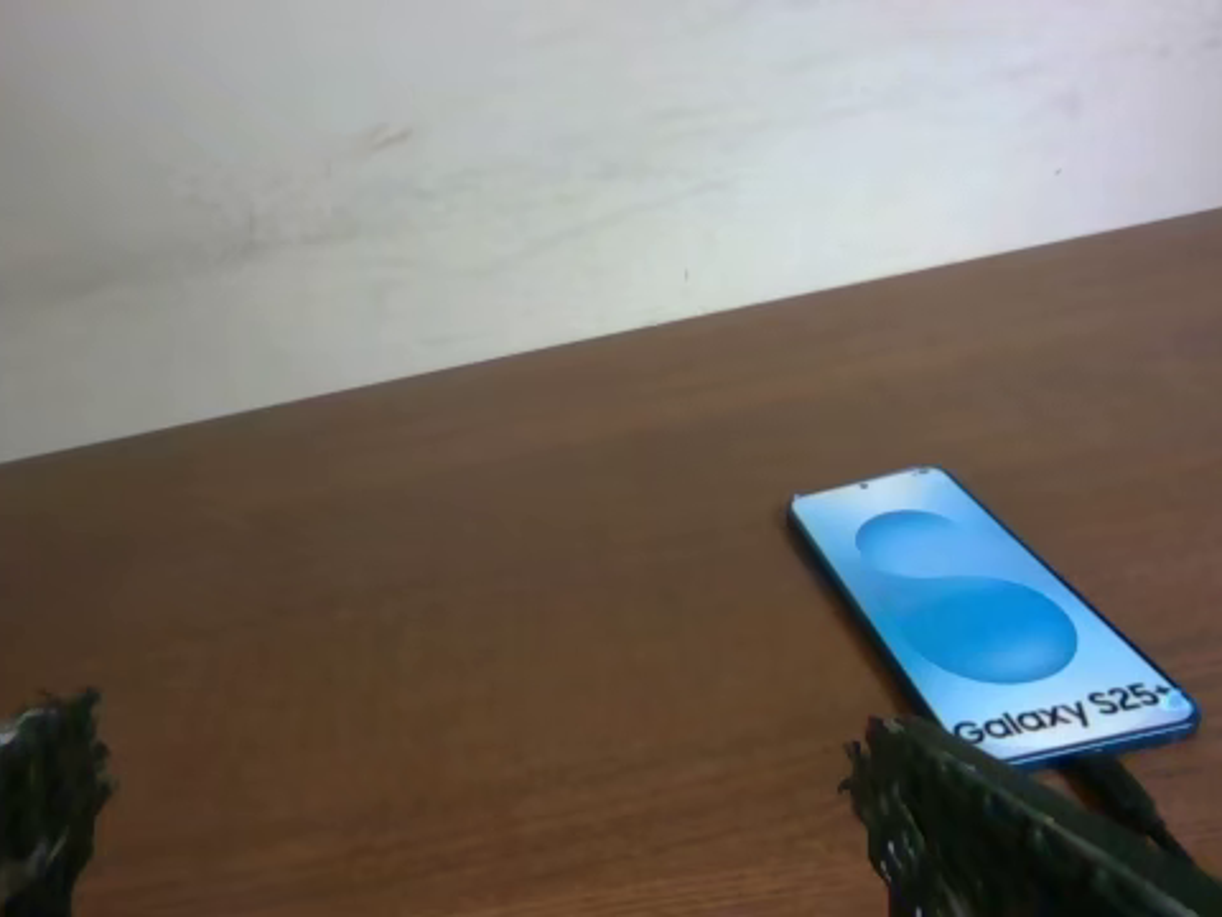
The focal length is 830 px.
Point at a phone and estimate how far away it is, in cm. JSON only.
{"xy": [1029, 676], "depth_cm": 27.8}
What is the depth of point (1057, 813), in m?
0.072
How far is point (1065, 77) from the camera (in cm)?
54.1
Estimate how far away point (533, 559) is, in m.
0.406
